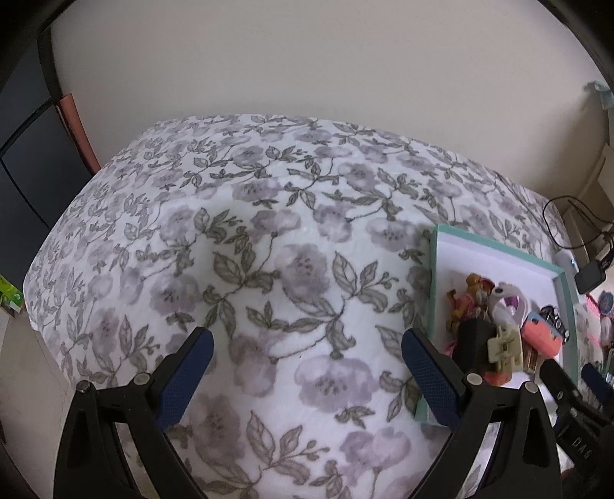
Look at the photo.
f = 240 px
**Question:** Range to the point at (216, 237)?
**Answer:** ~297 mm

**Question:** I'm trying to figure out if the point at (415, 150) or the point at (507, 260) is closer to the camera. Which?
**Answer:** the point at (507, 260)

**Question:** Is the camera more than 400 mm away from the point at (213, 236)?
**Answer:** no

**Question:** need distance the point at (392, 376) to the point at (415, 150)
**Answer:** ~424 mm

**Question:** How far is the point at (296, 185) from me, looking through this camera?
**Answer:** ~345 mm

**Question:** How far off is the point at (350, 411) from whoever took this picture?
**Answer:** ~187 mm

